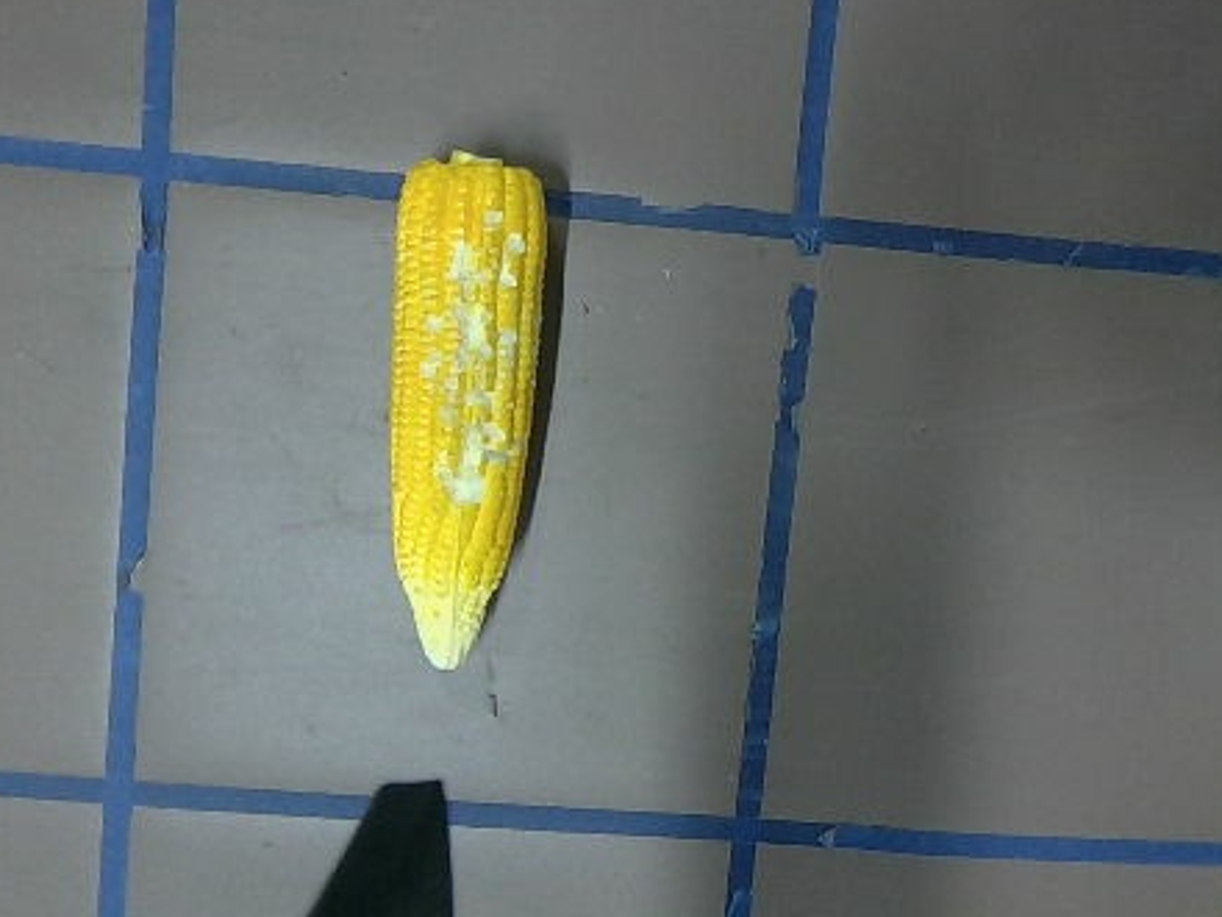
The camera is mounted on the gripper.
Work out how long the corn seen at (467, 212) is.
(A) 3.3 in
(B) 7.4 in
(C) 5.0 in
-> (B) 7.4 in
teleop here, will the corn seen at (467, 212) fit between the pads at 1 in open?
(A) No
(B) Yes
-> (A) No
